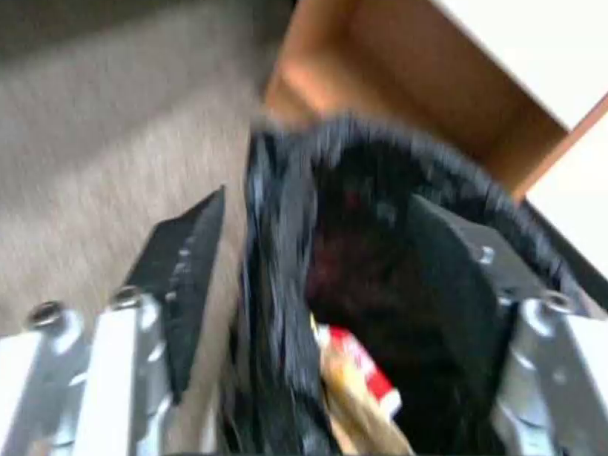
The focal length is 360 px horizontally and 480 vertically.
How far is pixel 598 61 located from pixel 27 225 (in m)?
0.66

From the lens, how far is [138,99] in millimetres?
566

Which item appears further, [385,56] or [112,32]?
[385,56]

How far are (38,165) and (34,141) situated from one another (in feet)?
0.11

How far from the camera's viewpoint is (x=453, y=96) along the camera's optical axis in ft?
2.56

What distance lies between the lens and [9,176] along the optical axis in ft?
1.38

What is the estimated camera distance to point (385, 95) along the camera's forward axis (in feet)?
2.51

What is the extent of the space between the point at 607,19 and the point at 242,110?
1.667ft

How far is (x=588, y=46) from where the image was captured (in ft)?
1.35

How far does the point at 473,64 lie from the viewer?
74.7 cm

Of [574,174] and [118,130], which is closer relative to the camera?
[118,130]

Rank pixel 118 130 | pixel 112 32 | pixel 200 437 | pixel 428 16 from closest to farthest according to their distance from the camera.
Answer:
pixel 200 437 → pixel 118 130 → pixel 112 32 → pixel 428 16

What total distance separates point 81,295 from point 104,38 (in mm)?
378

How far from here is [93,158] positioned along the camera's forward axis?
1.579 ft

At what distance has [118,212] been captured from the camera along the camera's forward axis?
1.498 ft

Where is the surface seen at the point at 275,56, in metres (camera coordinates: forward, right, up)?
(0.792, -0.063, 0.282)

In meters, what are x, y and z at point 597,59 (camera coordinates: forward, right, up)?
(0.413, 0.327, 0.141)
